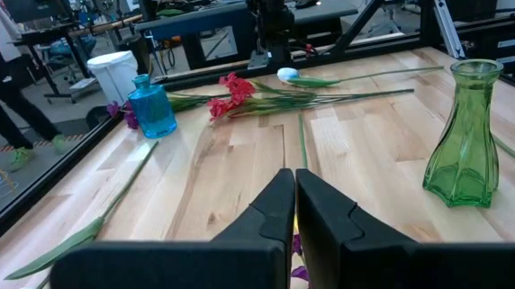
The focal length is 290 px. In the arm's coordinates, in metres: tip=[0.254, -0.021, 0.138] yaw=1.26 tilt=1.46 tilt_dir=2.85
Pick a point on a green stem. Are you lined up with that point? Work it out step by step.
Green stem: pixel (122, 193)
Spot straight below the gripper: below the picture
Error right in the picture ~ -0.239 m
Error up in the picture ~ 0.223 m
Picture right, in the arm's axes = (cos(yaw), sin(yaw)) = (cos(1.26), sin(1.26)) = (0.306, 0.952)
Picture up, in the arm's axes = (-sin(yaw), cos(yaw)) = (-0.952, 0.306)
Move = error right * picture right + error up * picture up = -0.239 * (0.306, 0.952) + 0.223 * (-0.952, 0.306) = (-0.285, -0.159) m
Goal = tip + move = (0.254, -0.021) + (-0.285, -0.159) = (-0.031, -0.180) m
Distance to move = sqrt((-0.285)**2 + (-0.159)**2) = 0.326 m
Lined up (within 0.02 m)? 0.326 >= 0.02, so no
